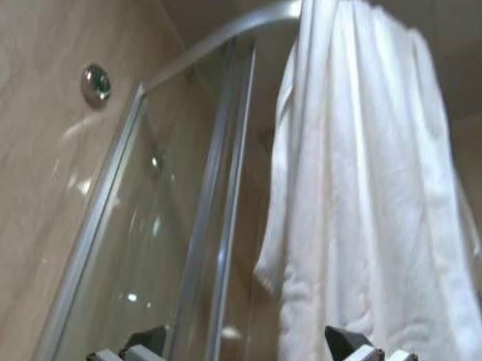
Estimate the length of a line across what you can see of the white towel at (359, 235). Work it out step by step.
Real span: about 35.5 cm
Opposite edges: (261, 255), (458, 215)
Apparent span = sqrt((458 - 261)^2 + (255 - 215)^2) = 201 px
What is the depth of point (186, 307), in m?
0.581
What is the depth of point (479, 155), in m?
1.326
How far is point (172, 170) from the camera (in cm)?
114.9
